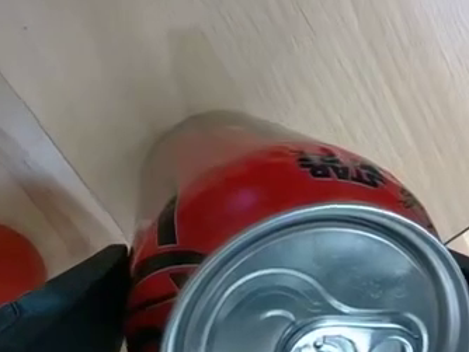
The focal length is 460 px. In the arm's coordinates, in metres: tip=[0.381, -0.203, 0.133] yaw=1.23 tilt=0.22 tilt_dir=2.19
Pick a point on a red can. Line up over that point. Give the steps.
Red can: at (289, 293)
Where the gripper would land: (288, 268)
Offset right in the image ≈ -0.007 m
Offset up in the image ≈ 0.007 m, after correcting for the viewing angle (in raw pixels, the point is below the landing spot)
Image right, in the arm's axes = (cos(yaw), sin(yaw)) = (cos(1.23), sin(1.23)) = (0.334, 0.942)
Image up, in the arm's axes = (-sin(yaw), cos(yaw)) = (-0.942, 0.334)
Move = offset right × image right + offset up × image up = -0.007 × (0.334, 0.942) + 0.007 × (-0.942, 0.334) = (-0.009, -0.004) m
Goal = tip + move = (0.381, -0.203) + (-0.009, -0.004) = (0.372, -0.207) m
Distance to move = √((-0.009)² + (-0.004)²) = 0.010 m
Already lined up (within 0.02 m)? 0.010 < 0.02, so yes
